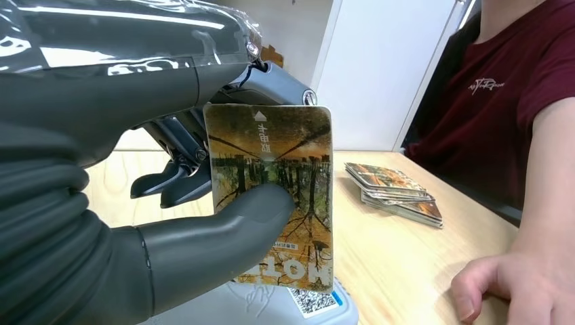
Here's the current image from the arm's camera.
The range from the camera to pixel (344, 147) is 42.9cm.
